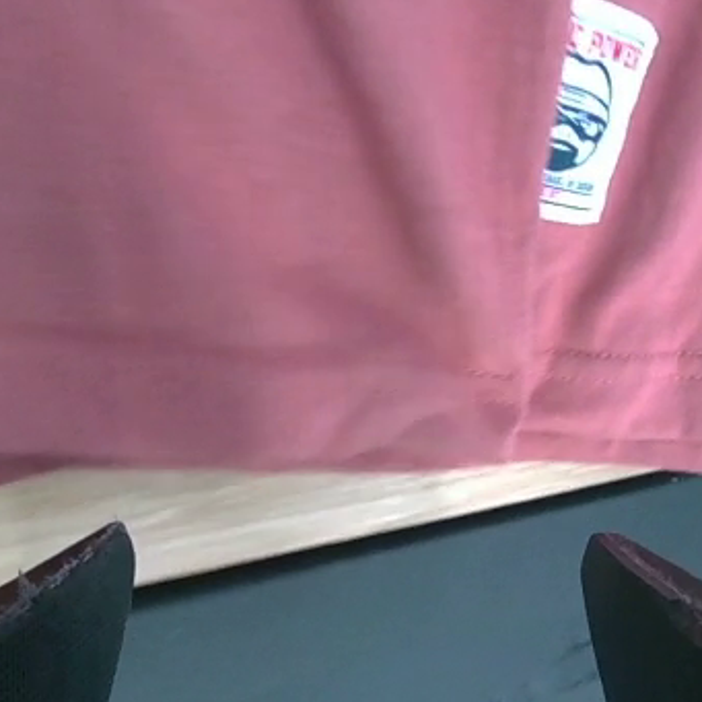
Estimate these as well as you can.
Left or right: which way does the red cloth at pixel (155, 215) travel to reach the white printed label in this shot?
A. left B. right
B
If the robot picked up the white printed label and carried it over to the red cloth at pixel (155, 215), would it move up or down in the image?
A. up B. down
B
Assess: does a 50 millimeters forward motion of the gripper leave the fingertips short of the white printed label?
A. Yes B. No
A
